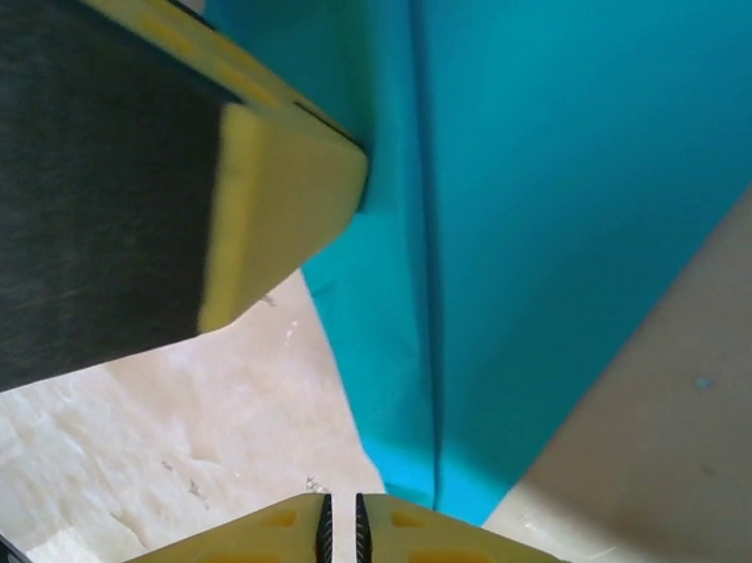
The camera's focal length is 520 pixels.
The gripper is lined up with the paper at <553, 198> once it moves 3.2 cm right and 5.5 cm up.
In the pointing direction, the distance still to close between the jaws and the paper at <553, 198> is 1.2 cm.
